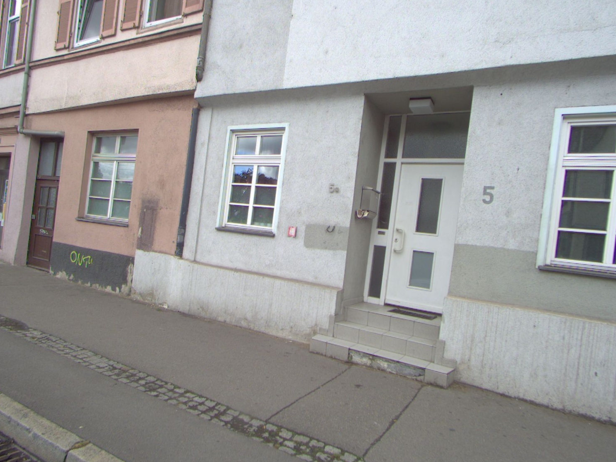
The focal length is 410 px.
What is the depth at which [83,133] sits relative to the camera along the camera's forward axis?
27.8 feet

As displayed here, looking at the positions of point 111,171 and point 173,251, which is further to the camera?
point 111,171

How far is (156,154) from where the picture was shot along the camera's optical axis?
7.43 metres

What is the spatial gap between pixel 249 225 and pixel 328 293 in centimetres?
186

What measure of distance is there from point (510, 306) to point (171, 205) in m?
5.43

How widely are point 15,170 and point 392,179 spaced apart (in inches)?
350

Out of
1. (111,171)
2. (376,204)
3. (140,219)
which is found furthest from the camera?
(111,171)

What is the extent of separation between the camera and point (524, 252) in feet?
15.4

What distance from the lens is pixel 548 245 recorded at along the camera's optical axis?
4.63 metres

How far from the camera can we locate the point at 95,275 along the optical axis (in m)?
7.93

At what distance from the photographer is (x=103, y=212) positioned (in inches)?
328

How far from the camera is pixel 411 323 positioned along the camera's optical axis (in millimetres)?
5296

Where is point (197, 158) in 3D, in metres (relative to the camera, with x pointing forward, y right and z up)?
(7.08, -1.94, 1.22)

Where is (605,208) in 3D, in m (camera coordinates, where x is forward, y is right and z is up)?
(4.56, 3.12, 0.22)

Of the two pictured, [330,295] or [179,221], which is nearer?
[330,295]

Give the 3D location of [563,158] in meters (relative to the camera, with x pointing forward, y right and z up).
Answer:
(4.70, 2.76, 0.76)

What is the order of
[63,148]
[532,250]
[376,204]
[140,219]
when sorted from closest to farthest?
[532,250]
[376,204]
[140,219]
[63,148]

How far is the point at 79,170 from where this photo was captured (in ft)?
27.6

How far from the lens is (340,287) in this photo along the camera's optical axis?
5.67 metres

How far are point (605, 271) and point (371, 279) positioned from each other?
287 cm

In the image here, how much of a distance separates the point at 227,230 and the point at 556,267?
4.45 meters

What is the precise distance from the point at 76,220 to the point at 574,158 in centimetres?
862

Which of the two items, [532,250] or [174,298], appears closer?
[532,250]
